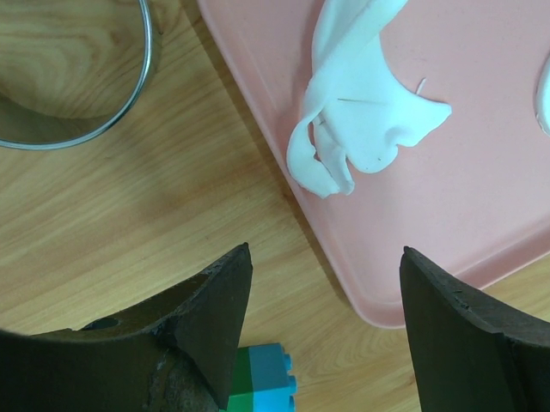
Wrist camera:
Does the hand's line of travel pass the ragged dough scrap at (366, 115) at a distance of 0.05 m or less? Yes.
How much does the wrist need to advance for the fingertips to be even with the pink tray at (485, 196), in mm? 58 mm.
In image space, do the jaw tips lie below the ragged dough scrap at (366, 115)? Yes.
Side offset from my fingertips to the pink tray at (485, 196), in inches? Right: 3.5 in.
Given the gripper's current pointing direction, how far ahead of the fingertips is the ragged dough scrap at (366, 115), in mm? 54 mm.
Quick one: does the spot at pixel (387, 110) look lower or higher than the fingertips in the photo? Higher.
